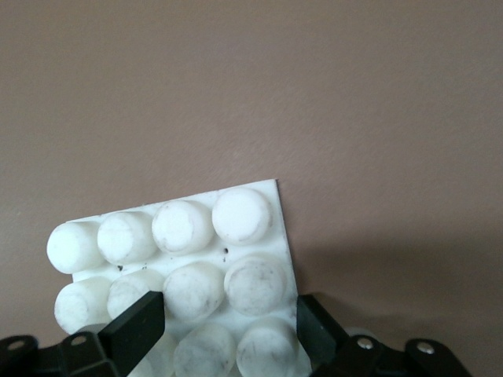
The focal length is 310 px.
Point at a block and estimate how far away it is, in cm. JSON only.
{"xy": [210, 249], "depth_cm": 16.6}
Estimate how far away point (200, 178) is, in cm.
18.1
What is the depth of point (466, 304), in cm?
14.4
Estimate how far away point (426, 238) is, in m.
0.150
